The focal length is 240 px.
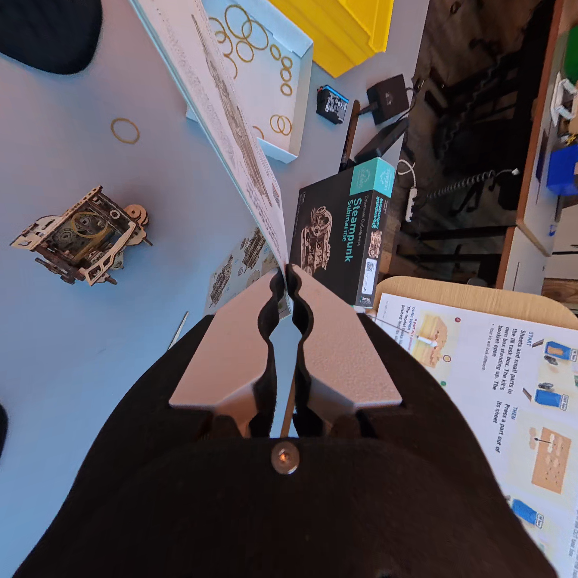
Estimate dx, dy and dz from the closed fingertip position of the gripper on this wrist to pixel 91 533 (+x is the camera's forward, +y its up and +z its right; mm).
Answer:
(-112, -54, -32)

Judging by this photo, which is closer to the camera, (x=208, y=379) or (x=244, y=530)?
(x=244, y=530)

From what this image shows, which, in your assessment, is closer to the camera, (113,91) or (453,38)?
(113,91)

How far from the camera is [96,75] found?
10.80 inches

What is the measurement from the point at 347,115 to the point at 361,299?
405 millimetres

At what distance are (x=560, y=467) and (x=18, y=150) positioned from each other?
64.8 cm

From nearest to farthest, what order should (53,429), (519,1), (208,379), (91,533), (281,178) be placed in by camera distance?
(91,533) → (208,379) → (53,429) → (281,178) → (519,1)

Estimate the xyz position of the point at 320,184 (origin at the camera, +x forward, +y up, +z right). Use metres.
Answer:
(0.391, 0.168, 0.051)

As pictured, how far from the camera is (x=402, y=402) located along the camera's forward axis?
0.06m

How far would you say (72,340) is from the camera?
288mm

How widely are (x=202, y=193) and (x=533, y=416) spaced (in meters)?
0.49

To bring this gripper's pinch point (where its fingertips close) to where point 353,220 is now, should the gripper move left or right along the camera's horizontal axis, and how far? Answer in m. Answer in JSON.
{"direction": "right", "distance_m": 0.087}

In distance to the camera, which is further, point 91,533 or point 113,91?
point 113,91

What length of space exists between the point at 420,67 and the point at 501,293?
91.35 inches

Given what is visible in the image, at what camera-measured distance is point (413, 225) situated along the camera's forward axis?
197.2 centimetres

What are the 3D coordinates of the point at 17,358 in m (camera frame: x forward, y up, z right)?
(0.263, -0.076, -0.295)

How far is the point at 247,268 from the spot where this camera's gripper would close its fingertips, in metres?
0.06

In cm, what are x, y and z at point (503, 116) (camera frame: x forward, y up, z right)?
(226.1, 161.0, 200.0)

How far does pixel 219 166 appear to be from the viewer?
14.17 inches

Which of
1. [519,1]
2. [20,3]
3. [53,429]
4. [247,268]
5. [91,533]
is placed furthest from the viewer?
[519,1]

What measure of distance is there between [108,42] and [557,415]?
646mm

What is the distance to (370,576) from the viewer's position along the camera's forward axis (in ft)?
0.12

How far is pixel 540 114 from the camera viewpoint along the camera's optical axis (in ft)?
4.02

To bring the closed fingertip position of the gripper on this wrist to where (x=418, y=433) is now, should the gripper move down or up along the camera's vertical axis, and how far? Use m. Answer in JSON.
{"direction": "down", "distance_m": 0.048}

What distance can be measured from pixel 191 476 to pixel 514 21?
4.60 m

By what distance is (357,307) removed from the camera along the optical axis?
12.15 inches

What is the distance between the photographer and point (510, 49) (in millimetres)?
2566
